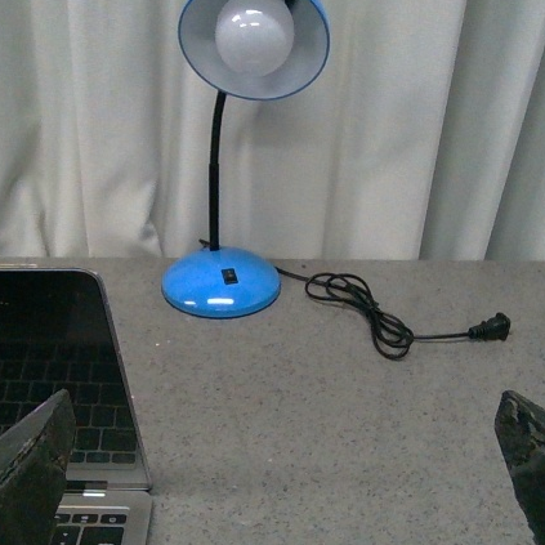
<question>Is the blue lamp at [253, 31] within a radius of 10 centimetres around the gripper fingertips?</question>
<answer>No.</answer>
